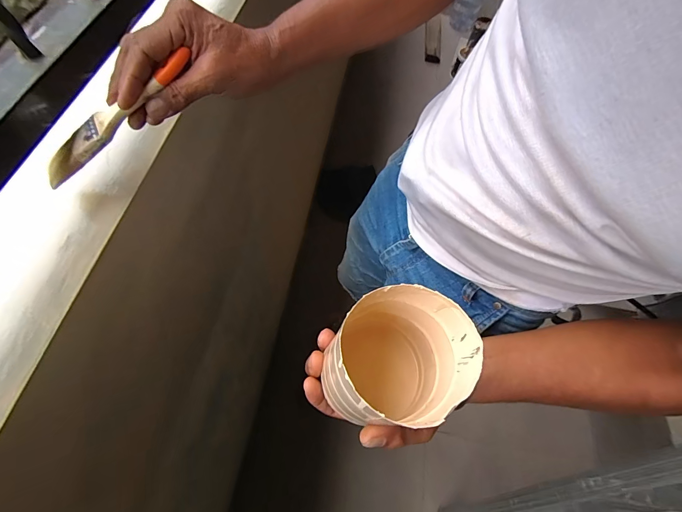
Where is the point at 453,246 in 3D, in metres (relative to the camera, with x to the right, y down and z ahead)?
(0.120, -0.010, 0.353)

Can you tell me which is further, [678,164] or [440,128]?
[440,128]

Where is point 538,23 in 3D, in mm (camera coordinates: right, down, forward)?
(122, -143, 203)

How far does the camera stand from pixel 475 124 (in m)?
0.287

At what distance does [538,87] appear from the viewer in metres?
0.216

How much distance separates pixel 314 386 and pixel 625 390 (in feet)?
0.894

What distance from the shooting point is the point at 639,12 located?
161 millimetres

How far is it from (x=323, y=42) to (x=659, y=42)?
0.266 m

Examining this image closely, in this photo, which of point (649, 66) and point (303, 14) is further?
point (303, 14)

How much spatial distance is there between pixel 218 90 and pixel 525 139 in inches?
10.19

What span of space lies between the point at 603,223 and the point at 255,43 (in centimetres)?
31.6

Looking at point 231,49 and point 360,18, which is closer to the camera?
point 231,49

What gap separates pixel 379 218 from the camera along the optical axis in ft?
1.652

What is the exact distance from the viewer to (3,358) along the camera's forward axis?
0.263 m

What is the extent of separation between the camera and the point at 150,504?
615mm

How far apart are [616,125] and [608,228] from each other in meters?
0.075

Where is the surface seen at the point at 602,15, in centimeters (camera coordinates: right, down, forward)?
(13.8, -12.7, 17.4)

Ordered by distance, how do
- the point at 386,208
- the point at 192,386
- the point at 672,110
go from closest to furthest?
the point at 672,110 < the point at 386,208 < the point at 192,386

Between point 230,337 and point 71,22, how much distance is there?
72.7 centimetres

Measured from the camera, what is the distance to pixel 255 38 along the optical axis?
0.299m

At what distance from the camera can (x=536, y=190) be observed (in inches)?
9.89

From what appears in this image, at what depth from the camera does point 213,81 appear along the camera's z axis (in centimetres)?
28.6

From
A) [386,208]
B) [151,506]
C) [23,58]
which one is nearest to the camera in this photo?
[23,58]
